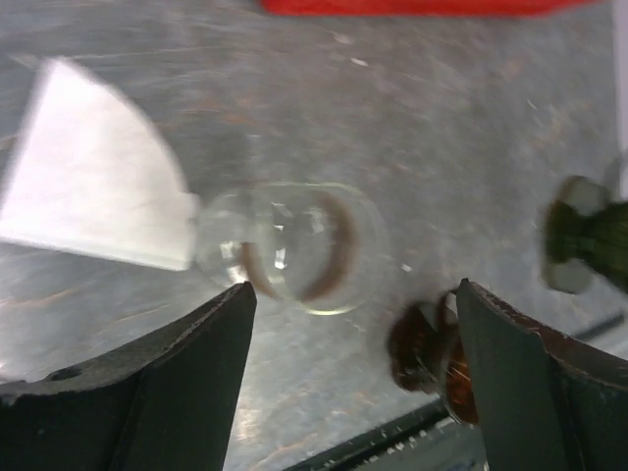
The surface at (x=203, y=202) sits 13 in from the camera.
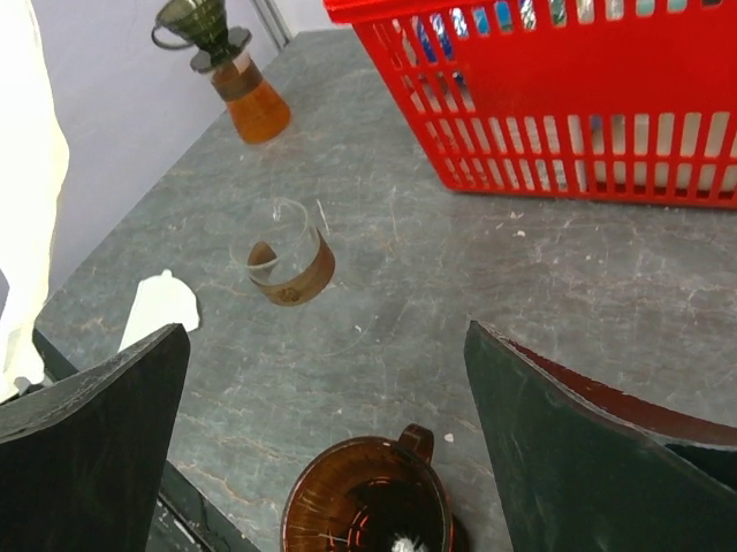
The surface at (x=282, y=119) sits 29 in from the camera.
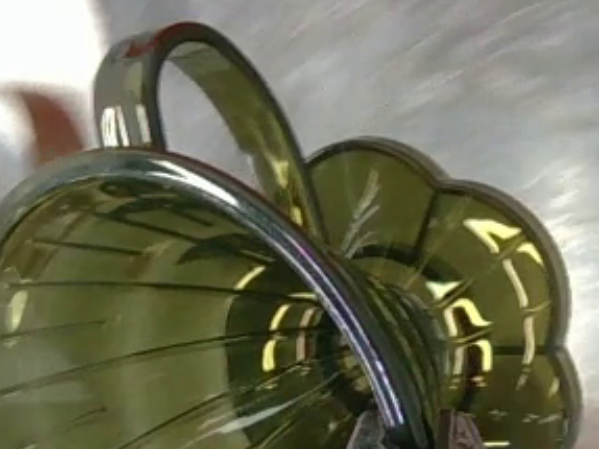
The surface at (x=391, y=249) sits 7 in from the camera.
